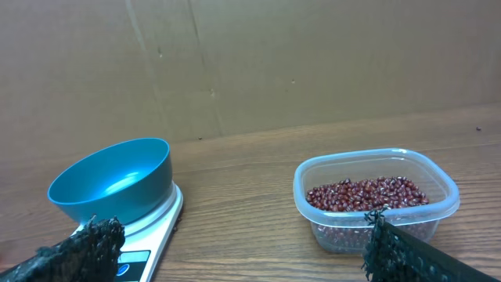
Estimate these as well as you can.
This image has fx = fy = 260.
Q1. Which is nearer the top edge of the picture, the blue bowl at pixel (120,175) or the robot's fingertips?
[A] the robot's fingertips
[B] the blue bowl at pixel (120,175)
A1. B

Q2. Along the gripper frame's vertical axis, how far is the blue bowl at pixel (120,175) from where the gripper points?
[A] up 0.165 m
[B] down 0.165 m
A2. B

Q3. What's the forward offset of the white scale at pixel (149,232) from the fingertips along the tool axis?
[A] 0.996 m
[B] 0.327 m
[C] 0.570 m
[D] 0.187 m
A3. D

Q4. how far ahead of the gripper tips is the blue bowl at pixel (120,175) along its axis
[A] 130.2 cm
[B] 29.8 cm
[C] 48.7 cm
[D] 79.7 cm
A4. B

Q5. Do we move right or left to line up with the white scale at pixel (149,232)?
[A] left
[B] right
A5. A

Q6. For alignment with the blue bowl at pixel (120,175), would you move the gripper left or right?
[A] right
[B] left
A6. B

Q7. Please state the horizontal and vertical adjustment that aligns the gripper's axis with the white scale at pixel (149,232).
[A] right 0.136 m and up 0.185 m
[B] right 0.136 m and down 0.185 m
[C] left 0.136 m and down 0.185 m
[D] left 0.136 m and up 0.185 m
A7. C

